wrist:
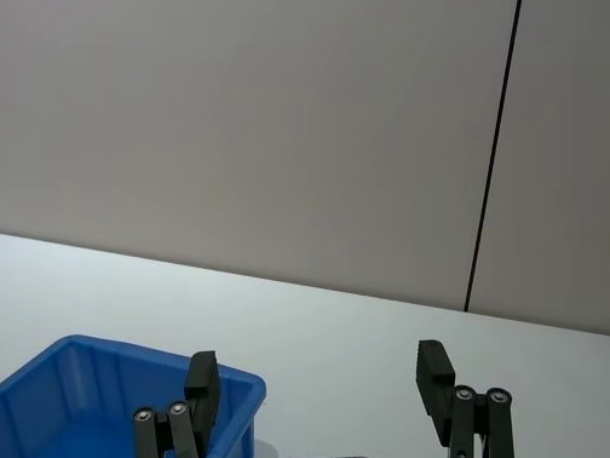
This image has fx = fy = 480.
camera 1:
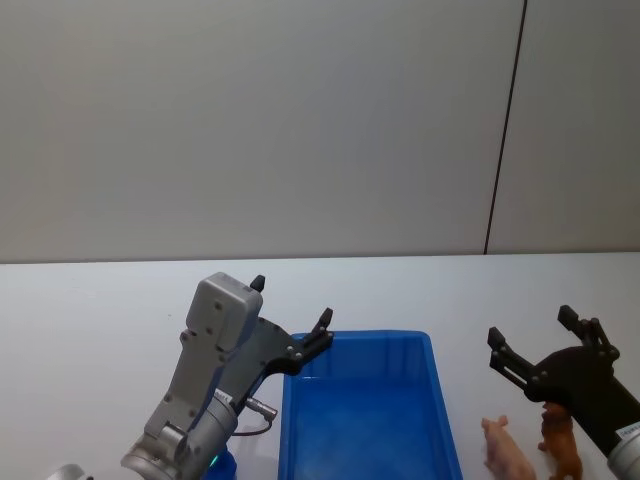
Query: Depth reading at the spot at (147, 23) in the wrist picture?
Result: 57 cm.
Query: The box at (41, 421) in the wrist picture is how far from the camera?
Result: 36 cm.
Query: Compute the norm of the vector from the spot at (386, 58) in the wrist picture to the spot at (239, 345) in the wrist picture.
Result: 34 cm.
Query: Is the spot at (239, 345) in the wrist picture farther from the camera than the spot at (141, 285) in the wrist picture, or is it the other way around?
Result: The spot at (141, 285) in the wrist picture.
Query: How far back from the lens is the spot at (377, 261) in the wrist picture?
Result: 59 cm.
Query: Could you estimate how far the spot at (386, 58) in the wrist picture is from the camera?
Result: 50 cm.
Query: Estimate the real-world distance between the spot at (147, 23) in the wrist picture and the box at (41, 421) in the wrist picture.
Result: 44 cm.
